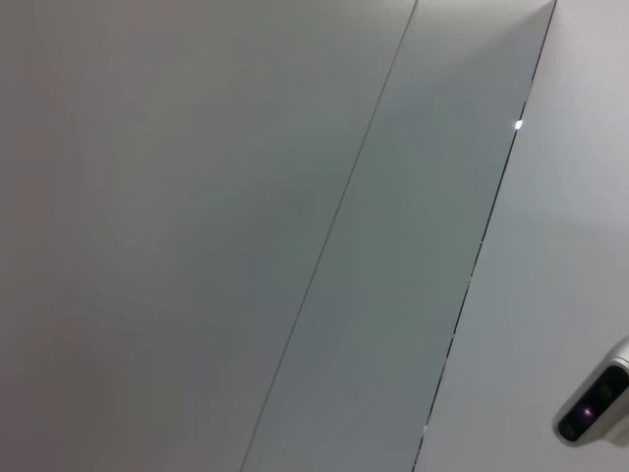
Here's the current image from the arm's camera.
The spot at pixel (184, 29) and the spot at pixel (587, 99): distance, in cm? Digits only.
73.8
What is the depth value of the spot at pixel (184, 29), in cm? Digits only.
47.7
Say which is nearer to the lens: the spot at pixel (503, 321) or the spot at pixel (223, 50).
spot at pixel (223, 50)
